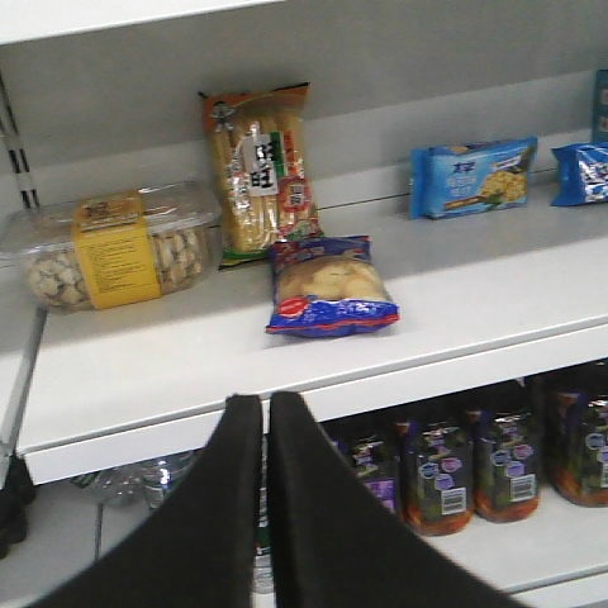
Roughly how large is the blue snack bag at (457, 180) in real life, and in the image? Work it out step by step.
True size ~ 14.4 cm
Opposite edges: (411, 185), (528, 173)
Apparent size = sqrt((528 - 411)**2 + (185 - 173)**2) = 118 px
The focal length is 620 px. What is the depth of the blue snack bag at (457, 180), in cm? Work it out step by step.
Depth = focal length * true size / apparent size = 620 * 14.4 / 118 = 75.7 cm
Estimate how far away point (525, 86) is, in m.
0.830
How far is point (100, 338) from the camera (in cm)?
61.6
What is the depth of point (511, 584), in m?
0.650
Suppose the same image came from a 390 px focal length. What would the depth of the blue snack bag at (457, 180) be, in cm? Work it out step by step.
Depth = focal length * true size / apparent size = 390 * 14.4 / 118 = 47.6 cm
